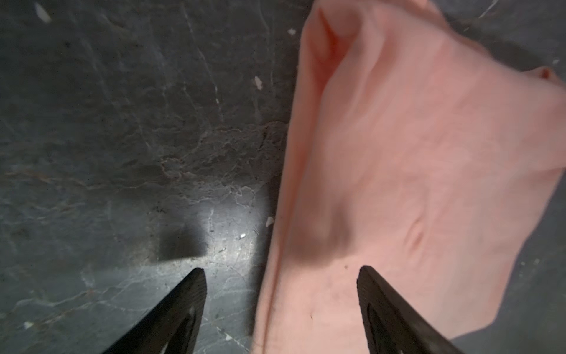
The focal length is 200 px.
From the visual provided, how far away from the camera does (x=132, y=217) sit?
0.089 meters

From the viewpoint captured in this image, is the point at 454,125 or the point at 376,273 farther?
the point at 454,125

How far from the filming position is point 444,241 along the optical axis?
13.8 cm

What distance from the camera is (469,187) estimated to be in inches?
5.18

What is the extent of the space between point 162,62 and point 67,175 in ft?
0.181

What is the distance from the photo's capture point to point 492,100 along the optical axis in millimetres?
121

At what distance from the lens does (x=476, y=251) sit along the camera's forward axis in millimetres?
158

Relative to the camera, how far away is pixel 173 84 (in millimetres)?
81

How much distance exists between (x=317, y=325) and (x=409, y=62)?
0.149 m

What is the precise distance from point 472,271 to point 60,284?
0.877 ft

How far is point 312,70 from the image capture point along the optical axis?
3.76 inches

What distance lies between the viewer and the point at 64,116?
0.072 metres

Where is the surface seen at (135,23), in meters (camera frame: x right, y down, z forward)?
(-0.054, -0.050, 0.072)

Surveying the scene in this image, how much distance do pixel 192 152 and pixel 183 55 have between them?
0.037 m

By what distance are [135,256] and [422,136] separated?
154 mm

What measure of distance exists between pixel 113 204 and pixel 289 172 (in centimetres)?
8.0

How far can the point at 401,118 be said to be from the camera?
0.097 meters

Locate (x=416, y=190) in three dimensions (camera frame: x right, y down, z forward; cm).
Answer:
(7.8, 1.1, 11.5)

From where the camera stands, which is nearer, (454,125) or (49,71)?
(49,71)

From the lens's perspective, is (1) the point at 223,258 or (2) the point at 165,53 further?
(1) the point at 223,258

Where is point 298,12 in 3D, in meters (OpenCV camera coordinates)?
(0.007, -0.066, 0.089)
